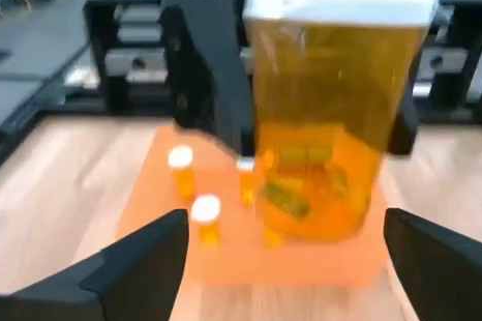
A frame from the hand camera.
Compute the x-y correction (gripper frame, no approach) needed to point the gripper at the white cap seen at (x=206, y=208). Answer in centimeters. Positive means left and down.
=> 6.0, 9.1
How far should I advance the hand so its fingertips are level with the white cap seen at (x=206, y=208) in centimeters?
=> 18.9
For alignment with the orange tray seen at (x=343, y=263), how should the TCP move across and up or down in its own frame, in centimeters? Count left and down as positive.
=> -6.6, 12.8
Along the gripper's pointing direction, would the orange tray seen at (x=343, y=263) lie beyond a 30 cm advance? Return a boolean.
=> False
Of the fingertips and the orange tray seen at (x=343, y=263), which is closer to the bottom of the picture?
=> The orange tray seen at (x=343, y=263)
